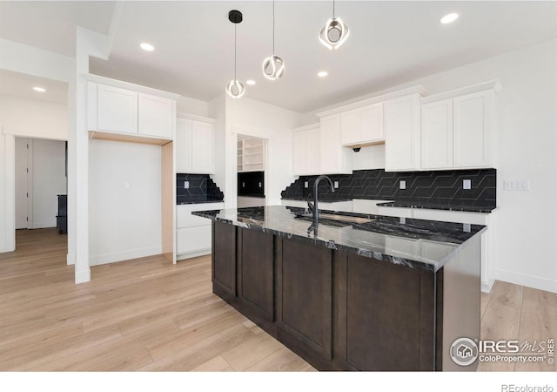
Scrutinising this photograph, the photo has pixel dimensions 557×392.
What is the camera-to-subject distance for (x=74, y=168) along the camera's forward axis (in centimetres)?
362

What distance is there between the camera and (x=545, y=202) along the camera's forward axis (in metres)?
2.95

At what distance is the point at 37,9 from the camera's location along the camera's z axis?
277cm

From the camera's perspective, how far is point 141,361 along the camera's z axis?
172cm

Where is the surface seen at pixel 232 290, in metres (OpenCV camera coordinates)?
(-0.43, 0.89, 2.42)

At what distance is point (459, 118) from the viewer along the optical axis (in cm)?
323

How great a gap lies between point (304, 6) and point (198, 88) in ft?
8.24

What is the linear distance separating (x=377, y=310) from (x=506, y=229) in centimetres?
302

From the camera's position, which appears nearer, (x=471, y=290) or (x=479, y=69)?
(x=471, y=290)

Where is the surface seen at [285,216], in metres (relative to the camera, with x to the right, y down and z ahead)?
(0.06, 0.18, 2.23)

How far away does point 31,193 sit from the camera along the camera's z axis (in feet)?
21.8

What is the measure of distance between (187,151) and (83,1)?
7.22ft

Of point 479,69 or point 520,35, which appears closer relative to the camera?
point 520,35

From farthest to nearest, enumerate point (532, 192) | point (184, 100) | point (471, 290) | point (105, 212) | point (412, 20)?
1. point (184, 100)
2. point (105, 212)
3. point (532, 192)
4. point (412, 20)
5. point (471, 290)

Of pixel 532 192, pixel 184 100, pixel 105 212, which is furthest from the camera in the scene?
pixel 184 100

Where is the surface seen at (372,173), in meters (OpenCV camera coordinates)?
(1.67, -0.40, 4.59)

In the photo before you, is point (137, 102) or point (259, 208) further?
point (137, 102)

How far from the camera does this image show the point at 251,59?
337 centimetres

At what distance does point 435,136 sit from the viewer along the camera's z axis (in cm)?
345

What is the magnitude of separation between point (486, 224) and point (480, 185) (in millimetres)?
703

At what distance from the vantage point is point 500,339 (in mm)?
1984

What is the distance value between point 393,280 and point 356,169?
12.4ft

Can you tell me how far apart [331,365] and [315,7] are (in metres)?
2.90
